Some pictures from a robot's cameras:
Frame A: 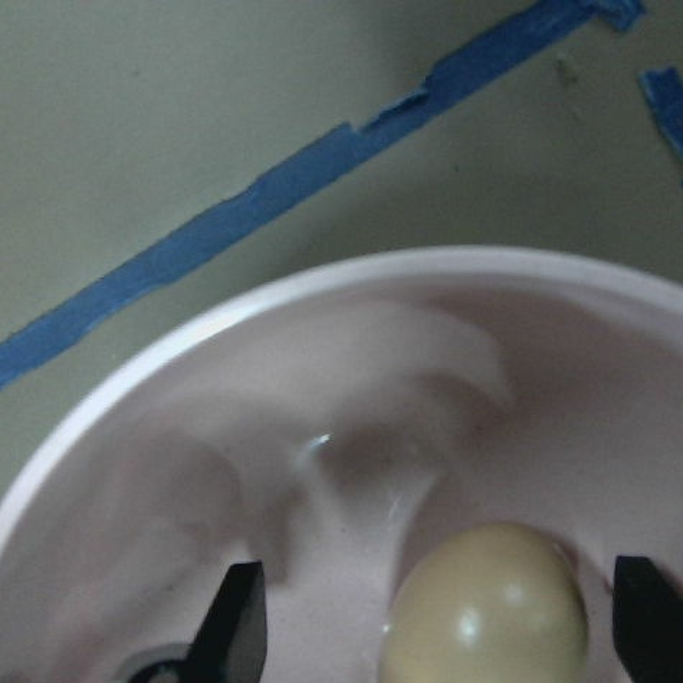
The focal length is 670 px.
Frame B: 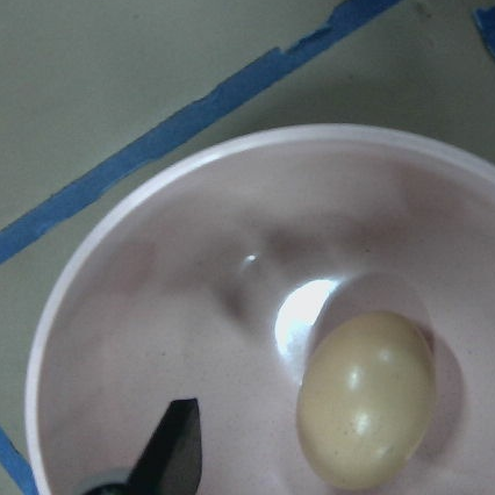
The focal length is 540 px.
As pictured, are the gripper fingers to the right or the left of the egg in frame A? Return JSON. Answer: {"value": "left"}
